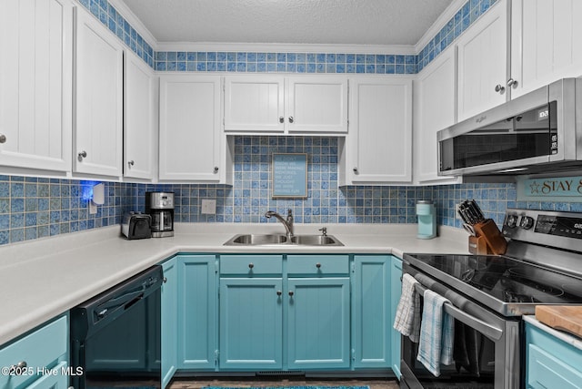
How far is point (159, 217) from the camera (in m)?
2.459
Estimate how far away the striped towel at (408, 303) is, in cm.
160.8
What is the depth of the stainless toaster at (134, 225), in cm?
233.2
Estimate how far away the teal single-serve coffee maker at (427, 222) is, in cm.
249.6
